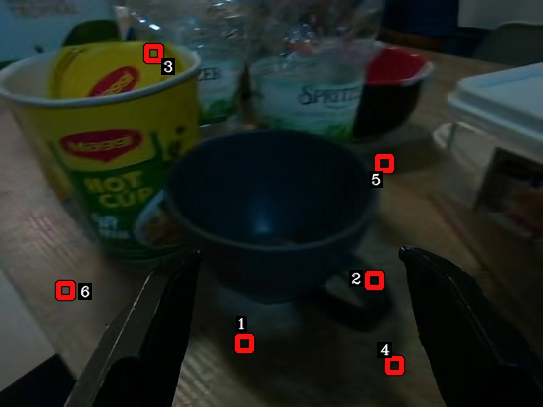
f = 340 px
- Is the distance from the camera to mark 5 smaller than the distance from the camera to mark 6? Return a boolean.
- False
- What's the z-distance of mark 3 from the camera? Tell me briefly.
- The depth of mark 3 is 20.5 cm.
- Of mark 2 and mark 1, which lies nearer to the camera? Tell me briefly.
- Measured from the camera, the closer of mark 2 and mark 1 is mark 1.
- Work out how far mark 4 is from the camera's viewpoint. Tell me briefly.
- From the viewpoint of this photo, mark 4 is 16.4 cm away.
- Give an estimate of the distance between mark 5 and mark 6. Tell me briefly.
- distance from mark 5 to mark 6 is roughly 26.7 cm
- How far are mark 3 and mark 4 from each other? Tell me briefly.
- Going straight from mark 3 to mark 4 covers 21.5 cm.
